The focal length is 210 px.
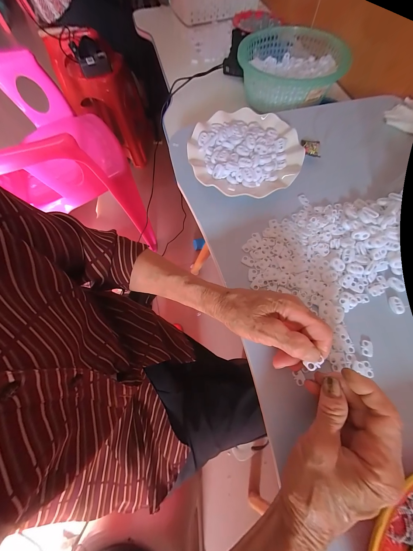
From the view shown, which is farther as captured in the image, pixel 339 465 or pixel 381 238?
pixel 381 238

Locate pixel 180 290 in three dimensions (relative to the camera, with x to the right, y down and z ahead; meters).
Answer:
(-0.031, 0.019, 0.257)

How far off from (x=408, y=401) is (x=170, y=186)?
1.269m

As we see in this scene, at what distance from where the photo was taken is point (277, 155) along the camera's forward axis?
1.093ft

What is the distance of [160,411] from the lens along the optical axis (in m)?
0.334

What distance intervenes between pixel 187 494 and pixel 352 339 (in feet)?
2.268

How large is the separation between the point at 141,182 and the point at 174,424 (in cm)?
149.0

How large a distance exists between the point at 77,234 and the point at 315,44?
664 mm

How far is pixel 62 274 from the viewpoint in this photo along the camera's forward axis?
24.7cm

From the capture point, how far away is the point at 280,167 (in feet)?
1.089

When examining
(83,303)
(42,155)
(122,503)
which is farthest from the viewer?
(42,155)

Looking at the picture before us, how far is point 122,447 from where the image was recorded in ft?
1.003

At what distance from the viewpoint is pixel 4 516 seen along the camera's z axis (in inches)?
6.44

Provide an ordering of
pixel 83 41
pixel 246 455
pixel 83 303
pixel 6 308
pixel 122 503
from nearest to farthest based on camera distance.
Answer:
1. pixel 6 308
2. pixel 83 303
3. pixel 122 503
4. pixel 246 455
5. pixel 83 41

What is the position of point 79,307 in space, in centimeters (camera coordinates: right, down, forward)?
(-16.1, 4.0, 26.7)

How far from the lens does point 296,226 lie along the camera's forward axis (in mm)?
309

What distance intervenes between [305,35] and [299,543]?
0.834m

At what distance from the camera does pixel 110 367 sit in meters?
0.297

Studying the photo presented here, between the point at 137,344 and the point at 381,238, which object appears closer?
the point at 381,238

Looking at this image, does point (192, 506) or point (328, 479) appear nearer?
point (328, 479)

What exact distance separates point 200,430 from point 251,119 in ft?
1.711

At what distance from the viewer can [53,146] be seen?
537mm

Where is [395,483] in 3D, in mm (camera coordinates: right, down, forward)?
(132, 145, 148)
